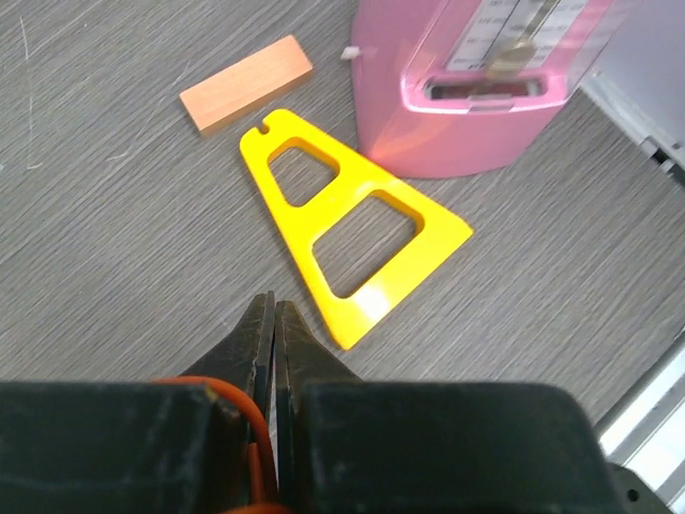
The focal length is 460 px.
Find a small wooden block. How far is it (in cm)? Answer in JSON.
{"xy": [234, 91], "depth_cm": 26.2}
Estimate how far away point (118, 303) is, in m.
0.256
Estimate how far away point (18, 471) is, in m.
0.031
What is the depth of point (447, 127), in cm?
21.9
